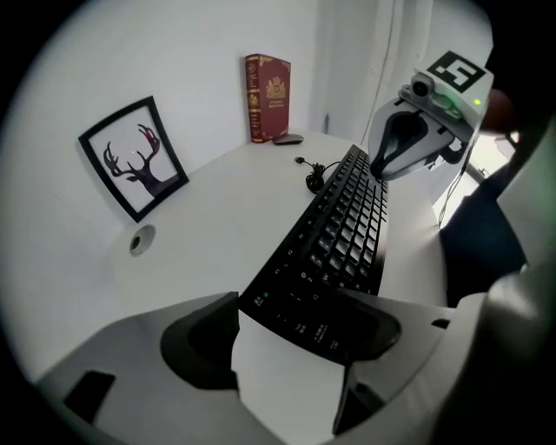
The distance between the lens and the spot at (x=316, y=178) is 0.23 m.
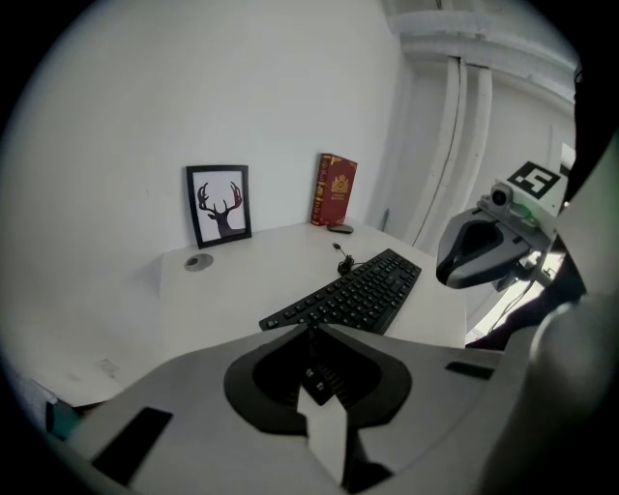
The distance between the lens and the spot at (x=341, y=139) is 0.49 m.
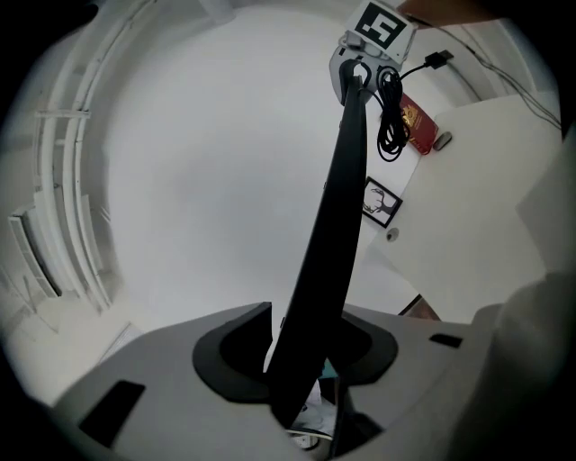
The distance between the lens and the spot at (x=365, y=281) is 0.70 m.
